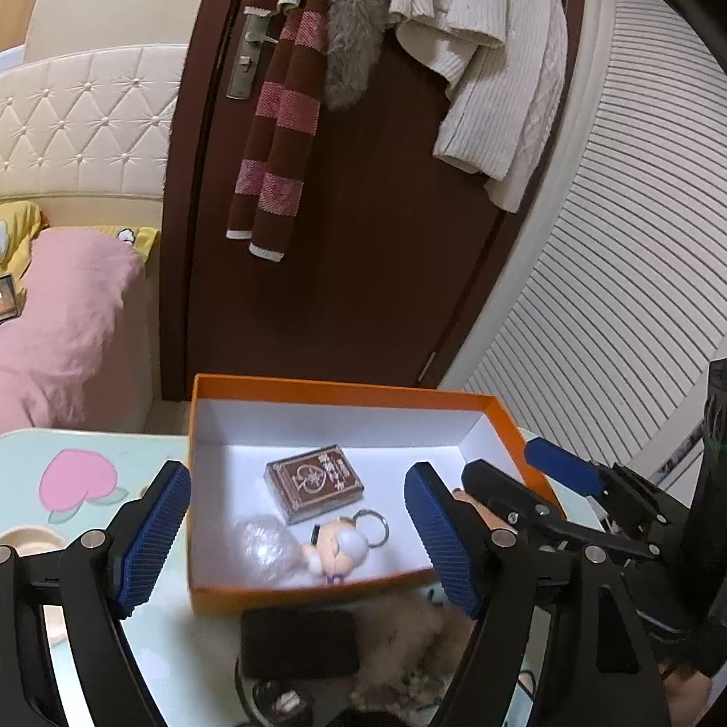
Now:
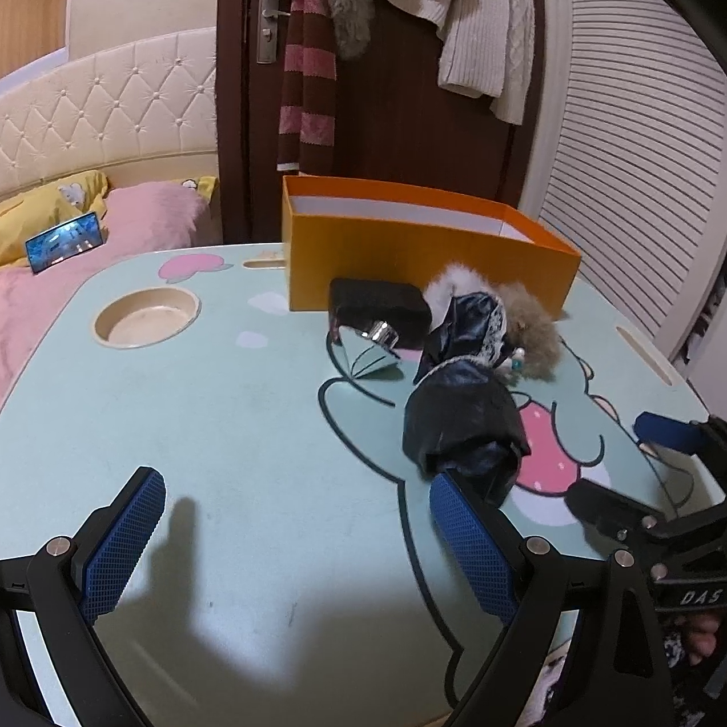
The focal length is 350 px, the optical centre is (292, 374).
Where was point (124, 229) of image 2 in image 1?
[40, 304]
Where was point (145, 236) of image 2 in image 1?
[60, 321]
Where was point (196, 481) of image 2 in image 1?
out of view
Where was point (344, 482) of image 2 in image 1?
out of view
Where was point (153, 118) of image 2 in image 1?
[98, 149]
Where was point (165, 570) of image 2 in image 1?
out of view
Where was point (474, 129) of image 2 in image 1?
[461, 208]
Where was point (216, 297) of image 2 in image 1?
hidden
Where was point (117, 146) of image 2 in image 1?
[56, 176]
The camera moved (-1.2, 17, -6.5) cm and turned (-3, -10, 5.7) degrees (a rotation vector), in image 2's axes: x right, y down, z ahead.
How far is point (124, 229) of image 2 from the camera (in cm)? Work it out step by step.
In image 1: (40, 304)
Lens distortion: too large to triangulate
Estimated depth ≈ 58.2 cm
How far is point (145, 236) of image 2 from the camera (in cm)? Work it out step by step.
In image 1: (60, 321)
Lens distortion: too large to triangulate
Estimated depth ≈ 55.6 cm
